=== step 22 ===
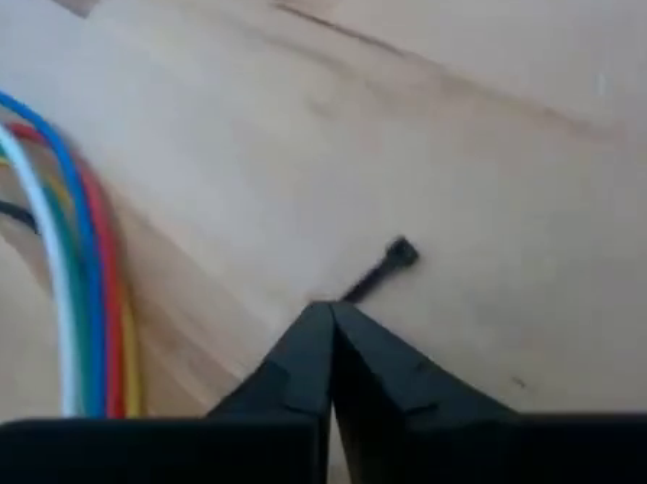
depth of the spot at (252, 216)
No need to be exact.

It's 140 millimetres away.

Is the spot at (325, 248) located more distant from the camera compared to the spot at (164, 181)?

No

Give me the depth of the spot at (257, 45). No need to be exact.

160 millimetres from the camera.

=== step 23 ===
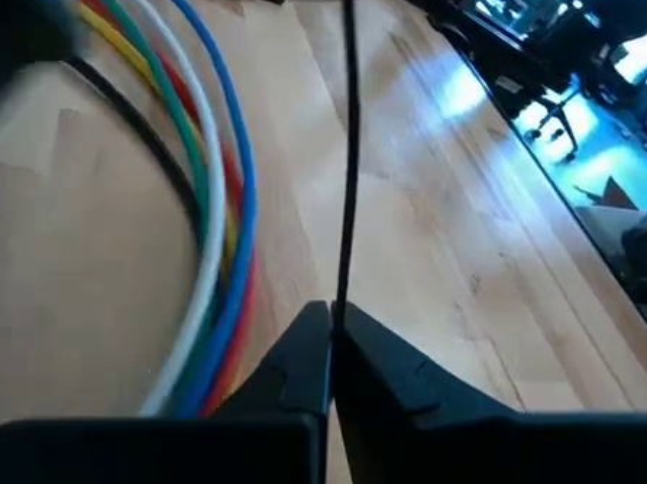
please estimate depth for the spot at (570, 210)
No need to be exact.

Roughly 386 millimetres from the viewpoint.

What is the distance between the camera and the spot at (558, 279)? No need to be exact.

287 millimetres or so.

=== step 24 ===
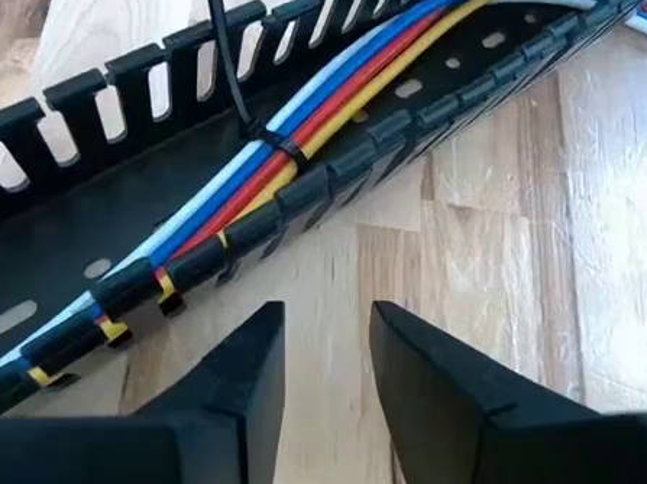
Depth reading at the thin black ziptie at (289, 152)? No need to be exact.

About 126 millimetres.

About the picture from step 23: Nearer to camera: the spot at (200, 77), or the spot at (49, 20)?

The spot at (49, 20) is closer to the camera.

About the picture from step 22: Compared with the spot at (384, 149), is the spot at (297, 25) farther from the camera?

Yes

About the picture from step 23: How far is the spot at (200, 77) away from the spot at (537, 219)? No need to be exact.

~244 millimetres

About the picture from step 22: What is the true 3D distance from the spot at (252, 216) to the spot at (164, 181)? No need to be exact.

Looks like 38 millimetres.

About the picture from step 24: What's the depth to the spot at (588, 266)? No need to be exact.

Estimated at 180 millimetres.

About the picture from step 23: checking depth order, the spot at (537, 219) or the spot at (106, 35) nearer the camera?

The spot at (106, 35) is closest.

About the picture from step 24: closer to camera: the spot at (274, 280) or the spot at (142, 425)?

The spot at (142, 425) is in front.

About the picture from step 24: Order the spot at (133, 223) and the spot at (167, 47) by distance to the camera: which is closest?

The spot at (167, 47) is nearer the lens.

